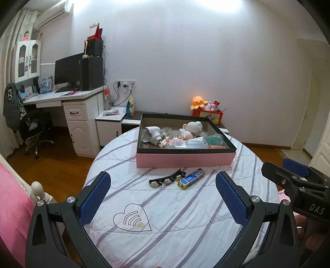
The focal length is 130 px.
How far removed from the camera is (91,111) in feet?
3.634

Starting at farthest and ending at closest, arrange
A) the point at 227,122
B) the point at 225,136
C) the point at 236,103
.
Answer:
the point at 227,122 > the point at 236,103 > the point at 225,136

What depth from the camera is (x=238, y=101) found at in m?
1.472

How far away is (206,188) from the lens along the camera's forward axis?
26.8 cm

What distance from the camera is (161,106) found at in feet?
5.067

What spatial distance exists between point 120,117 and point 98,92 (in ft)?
1.291

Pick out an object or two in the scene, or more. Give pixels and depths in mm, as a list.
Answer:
- striped quilt (175, 216): 200 mm
- black hair clip (166, 179): 270 mm
- white desk (62, 97): 923 mm
- blue tube (192, 178): 277 mm
- pink box (185, 158): 313 mm
- dark monitor (67, 71): 1124 mm

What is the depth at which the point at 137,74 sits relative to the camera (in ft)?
4.441

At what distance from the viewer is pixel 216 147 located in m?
0.336

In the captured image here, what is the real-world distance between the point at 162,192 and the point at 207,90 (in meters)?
1.474

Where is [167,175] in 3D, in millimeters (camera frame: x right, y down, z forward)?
(12, 96, 298)

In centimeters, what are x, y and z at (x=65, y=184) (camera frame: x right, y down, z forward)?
(-94.5, 47.5, 91.2)

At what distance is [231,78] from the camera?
1.331 meters

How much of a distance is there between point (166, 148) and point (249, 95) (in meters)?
1.735

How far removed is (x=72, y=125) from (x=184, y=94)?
4.312ft

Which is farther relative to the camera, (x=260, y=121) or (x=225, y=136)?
(x=260, y=121)

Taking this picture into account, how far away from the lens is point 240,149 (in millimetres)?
416

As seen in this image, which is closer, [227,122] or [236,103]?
[236,103]
